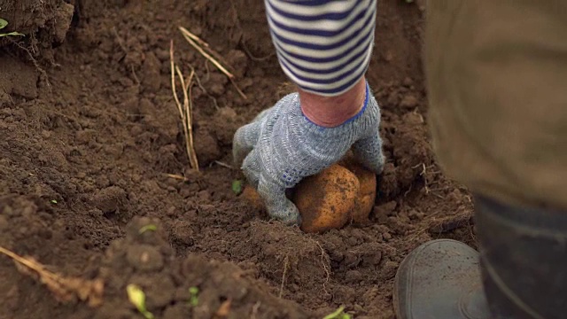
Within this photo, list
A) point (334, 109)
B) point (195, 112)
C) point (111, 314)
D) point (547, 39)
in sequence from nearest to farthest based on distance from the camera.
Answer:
point (547, 39), point (111, 314), point (334, 109), point (195, 112)

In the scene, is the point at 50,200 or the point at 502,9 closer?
the point at 502,9

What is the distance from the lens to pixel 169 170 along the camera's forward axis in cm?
240

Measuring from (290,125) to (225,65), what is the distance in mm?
920

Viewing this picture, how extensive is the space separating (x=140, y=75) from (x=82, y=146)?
49cm

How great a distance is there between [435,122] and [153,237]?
67 centimetres

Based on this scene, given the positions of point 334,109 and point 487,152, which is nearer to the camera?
point 487,152

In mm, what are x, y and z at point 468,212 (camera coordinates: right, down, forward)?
(614, 175, 2115)

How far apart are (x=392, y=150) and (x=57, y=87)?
129cm

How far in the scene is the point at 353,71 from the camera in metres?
1.50

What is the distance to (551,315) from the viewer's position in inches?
48.3

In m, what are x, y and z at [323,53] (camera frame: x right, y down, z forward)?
(0.09, -0.23, 1.40)

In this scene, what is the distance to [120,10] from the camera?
267 cm

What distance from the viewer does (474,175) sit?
118cm

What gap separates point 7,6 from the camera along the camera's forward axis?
2.16 metres

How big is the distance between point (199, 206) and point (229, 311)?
2.90 ft

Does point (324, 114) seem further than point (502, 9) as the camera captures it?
Yes

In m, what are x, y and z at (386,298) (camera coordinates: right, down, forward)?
(0.29, 0.40, 1.82)

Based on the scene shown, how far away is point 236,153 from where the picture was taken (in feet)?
7.56

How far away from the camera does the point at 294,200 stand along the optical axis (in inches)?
84.8

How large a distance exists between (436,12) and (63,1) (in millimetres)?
1659

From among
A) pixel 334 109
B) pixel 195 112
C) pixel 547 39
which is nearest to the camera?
pixel 547 39

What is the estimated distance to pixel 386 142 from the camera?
2463mm
